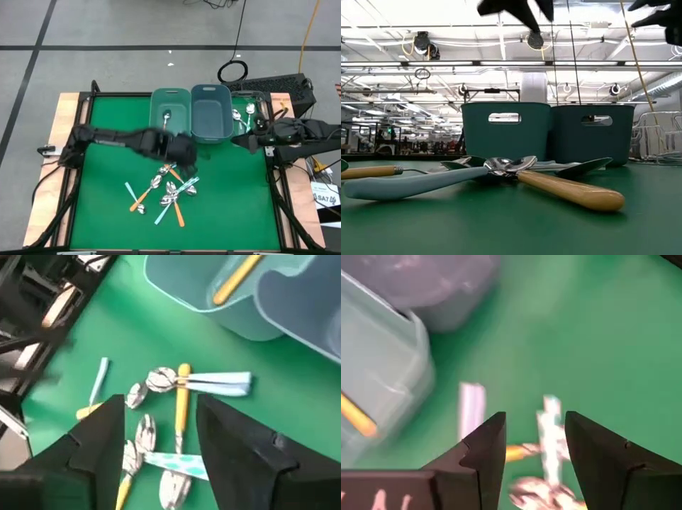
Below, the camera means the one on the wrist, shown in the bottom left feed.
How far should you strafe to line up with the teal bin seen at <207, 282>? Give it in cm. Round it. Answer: right by 10
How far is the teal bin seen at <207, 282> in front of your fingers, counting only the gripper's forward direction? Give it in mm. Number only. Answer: 369
